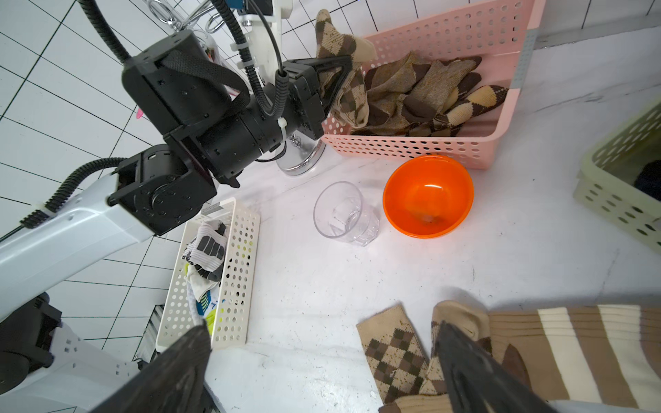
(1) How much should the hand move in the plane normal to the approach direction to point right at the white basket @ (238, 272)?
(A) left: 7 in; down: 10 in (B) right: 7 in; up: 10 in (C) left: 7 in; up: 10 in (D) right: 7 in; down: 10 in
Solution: A
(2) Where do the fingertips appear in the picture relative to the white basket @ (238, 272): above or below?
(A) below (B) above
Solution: A
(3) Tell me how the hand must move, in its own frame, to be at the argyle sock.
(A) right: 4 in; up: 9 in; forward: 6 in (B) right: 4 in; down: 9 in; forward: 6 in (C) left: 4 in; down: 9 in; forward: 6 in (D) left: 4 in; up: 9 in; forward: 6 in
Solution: B
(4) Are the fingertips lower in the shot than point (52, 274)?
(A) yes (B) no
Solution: A
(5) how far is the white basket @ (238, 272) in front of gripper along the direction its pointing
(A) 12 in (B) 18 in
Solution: A
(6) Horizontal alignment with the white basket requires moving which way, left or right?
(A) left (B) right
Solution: A
